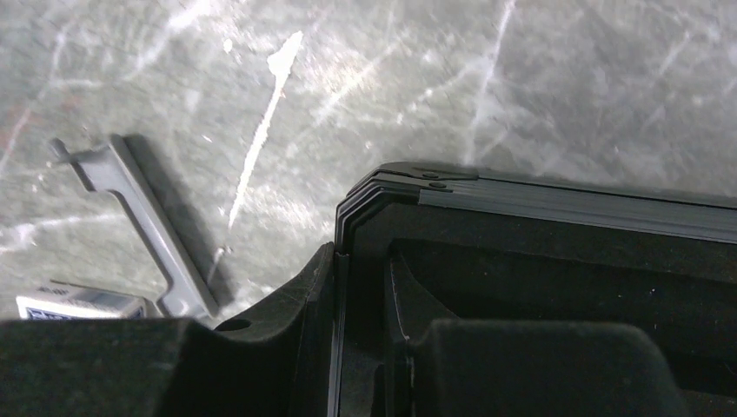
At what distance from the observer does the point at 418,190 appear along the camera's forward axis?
12.3 cm

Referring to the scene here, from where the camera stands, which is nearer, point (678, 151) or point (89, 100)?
point (678, 151)

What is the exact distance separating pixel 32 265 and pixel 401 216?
0.239 metres

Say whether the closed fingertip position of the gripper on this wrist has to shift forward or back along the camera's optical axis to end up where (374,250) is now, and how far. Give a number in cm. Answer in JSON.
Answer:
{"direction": "back", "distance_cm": 2.0}

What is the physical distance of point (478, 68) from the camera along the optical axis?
0.155m

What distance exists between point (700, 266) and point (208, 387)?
0.486ft

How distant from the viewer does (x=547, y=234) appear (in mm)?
121

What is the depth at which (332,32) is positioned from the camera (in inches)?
6.30

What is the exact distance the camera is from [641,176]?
6.18 inches

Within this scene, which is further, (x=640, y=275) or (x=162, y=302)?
(x=162, y=302)

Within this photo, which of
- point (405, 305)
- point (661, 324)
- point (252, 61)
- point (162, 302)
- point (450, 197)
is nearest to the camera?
point (405, 305)

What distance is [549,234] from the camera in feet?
0.396

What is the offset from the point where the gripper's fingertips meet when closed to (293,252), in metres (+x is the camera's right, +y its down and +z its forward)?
(-0.036, 0.005, 0.045)

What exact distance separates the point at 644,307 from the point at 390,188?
107mm

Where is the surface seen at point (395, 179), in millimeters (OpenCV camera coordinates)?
(7, -10, 134)

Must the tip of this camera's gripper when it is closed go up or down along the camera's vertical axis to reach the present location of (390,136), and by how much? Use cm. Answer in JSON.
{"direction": "up", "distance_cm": 5.0}

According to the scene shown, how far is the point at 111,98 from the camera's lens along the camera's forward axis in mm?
185

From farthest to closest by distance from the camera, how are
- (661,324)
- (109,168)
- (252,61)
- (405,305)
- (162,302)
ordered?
(162,302)
(109,168)
(252,61)
(661,324)
(405,305)

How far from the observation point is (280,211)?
18.9cm

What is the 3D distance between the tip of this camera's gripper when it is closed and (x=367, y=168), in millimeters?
44

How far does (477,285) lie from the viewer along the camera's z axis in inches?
5.65

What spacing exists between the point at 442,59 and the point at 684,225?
0.343 feet

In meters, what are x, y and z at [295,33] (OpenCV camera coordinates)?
(-0.035, -0.075, 0.163)

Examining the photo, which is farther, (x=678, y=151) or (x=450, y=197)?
(x=678, y=151)

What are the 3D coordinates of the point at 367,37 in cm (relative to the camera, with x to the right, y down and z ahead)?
(-0.3, -7.1, 15.9)

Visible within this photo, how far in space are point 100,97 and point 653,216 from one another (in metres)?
0.245

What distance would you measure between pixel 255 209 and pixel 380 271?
94mm
